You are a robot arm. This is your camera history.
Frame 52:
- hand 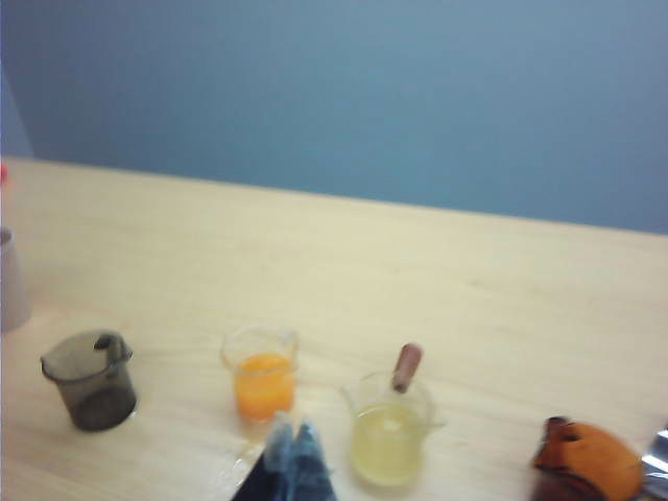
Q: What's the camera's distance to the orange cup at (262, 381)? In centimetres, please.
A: 37.0 cm
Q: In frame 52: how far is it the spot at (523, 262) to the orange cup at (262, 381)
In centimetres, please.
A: 38.2 cm
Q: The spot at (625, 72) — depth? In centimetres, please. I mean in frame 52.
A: 94.9 cm
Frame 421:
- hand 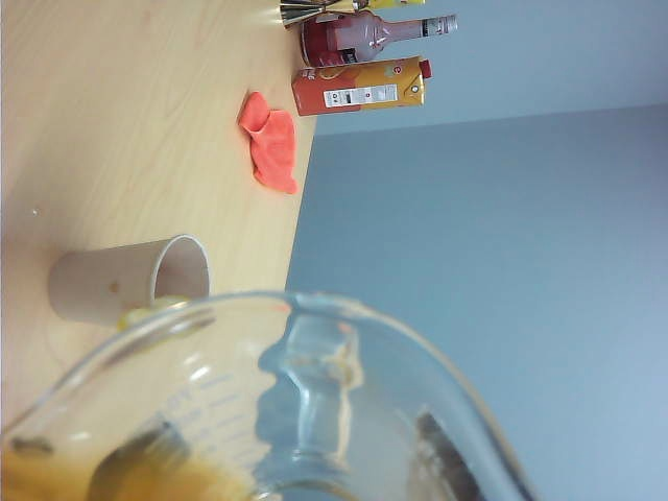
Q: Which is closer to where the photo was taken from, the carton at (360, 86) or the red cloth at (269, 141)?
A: the red cloth
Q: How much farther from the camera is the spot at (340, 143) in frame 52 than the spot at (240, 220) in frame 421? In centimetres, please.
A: 54.3 cm
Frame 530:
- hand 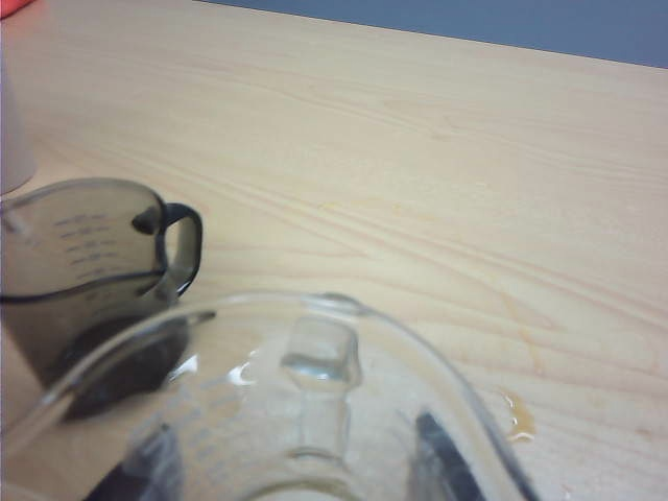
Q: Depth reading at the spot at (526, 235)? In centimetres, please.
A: 24.1 cm
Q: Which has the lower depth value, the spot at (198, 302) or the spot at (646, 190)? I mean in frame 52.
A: the spot at (198, 302)
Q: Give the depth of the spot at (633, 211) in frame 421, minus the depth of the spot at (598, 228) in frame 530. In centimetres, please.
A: 157.1 cm
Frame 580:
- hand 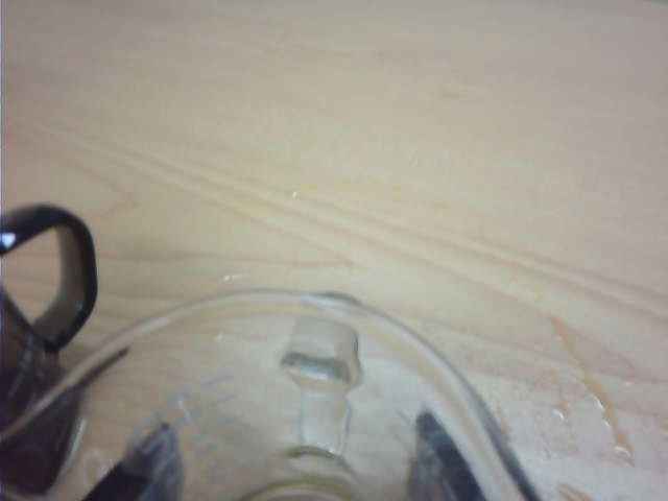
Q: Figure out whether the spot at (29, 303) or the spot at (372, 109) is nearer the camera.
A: the spot at (29, 303)
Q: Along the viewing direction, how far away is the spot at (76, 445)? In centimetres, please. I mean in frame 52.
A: 36.8 cm
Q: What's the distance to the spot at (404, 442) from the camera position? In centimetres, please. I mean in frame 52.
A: 33.9 cm
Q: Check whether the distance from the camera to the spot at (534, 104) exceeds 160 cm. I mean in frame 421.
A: yes
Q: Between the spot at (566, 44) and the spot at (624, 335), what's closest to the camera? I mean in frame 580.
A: the spot at (624, 335)
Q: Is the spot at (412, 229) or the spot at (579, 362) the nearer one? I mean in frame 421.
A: the spot at (579, 362)
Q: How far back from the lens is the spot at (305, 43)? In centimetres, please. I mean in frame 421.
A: 91.2 cm
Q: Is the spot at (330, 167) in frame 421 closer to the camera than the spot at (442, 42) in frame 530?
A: no
